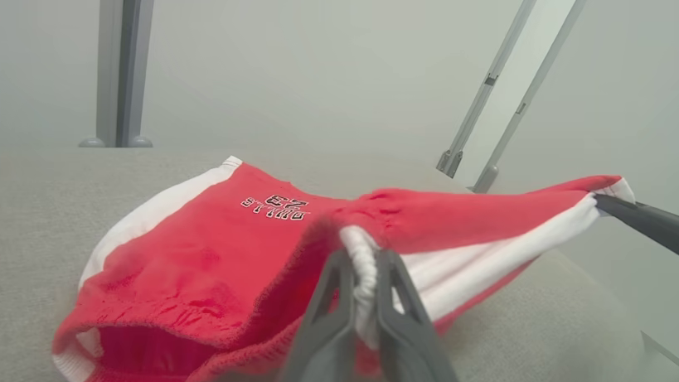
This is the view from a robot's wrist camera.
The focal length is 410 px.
How far back from the lens is point <631, 287>? Answer: 41.7 in
What's the length of the vector from point <130, 251> to point <141, 262>? Answer: 0.5 in
At what distance from the camera does point <550, 311> appear? Answer: 16.9 in
